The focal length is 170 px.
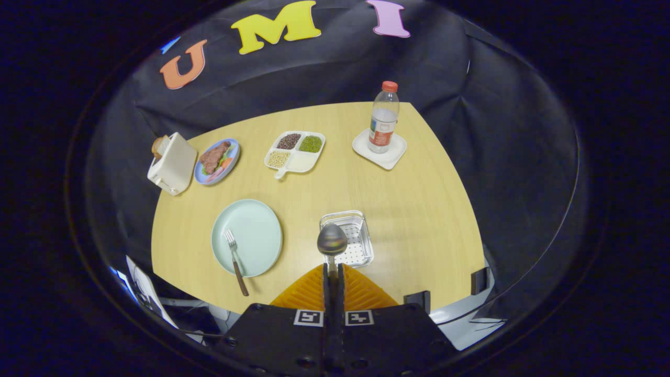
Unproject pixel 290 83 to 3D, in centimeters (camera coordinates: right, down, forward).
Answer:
(-21.5, -54.7, 56.8)

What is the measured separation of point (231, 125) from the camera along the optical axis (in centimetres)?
61.0

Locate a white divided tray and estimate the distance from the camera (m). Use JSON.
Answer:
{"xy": [294, 152], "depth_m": 0.449}

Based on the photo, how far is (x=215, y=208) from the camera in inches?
15.14

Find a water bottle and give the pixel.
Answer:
(383, 119)

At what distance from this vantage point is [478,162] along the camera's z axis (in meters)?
0.64

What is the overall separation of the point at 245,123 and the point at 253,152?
0.25 metres

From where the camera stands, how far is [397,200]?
375 mm

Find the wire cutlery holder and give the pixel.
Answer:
(353,235)

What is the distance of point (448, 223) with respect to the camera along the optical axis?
0.33 meters

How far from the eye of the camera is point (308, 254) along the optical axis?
324 mm

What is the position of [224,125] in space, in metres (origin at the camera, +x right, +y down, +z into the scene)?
(-0.618, -0.410, 0.678)

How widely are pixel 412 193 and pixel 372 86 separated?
61.9 centimetres

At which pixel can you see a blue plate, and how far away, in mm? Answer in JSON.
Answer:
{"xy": [217, 161], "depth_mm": 453}

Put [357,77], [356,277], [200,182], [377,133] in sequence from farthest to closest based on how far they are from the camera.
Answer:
[357,77] → [200,182] → [377,133] → [356,277]

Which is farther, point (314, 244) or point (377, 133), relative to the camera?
point (377, 133)

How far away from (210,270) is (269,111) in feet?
2.60

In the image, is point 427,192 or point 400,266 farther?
point 427,192

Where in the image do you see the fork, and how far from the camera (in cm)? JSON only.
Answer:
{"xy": [235, 258], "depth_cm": 30.6}

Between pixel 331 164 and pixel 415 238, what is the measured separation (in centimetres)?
29.6

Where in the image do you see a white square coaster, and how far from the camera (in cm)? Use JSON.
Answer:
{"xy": [387, 159], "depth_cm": 42.2}

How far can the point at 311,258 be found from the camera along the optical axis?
0.32 meters

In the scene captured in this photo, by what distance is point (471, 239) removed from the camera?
0.30 m
